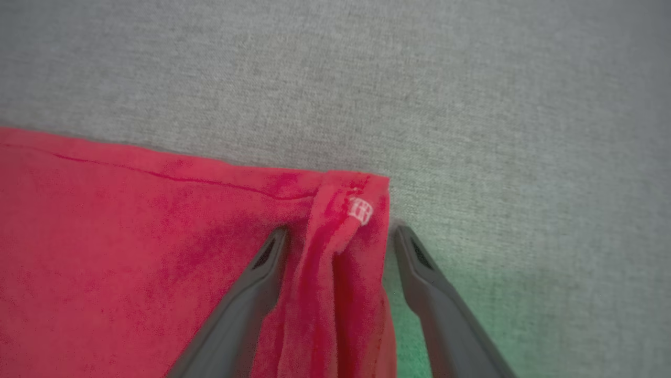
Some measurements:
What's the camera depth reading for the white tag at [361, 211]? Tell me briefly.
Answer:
Roughly 0.089 m.
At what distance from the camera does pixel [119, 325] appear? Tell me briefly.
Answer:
It's 0.088 m away.
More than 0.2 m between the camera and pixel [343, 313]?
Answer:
no
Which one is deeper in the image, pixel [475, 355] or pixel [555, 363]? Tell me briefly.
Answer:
It's pixel [555, 363].
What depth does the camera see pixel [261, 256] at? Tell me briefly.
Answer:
Depth: 0.085 m.
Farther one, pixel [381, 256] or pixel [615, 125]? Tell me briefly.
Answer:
pixel [615, 125]
